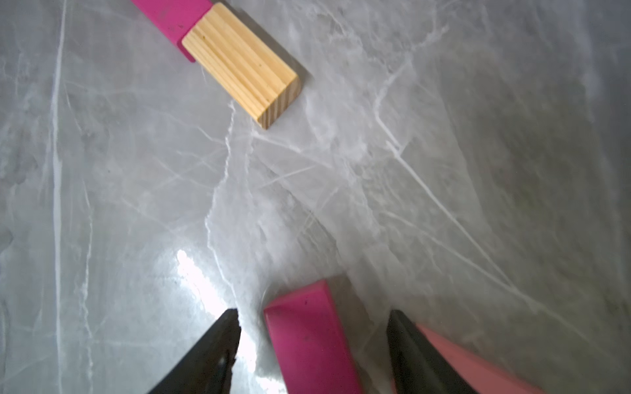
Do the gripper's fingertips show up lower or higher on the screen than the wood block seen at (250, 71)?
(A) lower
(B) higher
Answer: (A)
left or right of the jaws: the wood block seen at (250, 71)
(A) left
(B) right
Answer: (A)
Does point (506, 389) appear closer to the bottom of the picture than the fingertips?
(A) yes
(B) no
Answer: (A)
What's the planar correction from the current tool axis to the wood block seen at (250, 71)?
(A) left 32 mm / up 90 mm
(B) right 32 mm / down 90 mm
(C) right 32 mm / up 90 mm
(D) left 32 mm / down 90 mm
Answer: (A)
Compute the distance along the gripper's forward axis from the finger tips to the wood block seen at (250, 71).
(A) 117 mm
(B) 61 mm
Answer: (B)
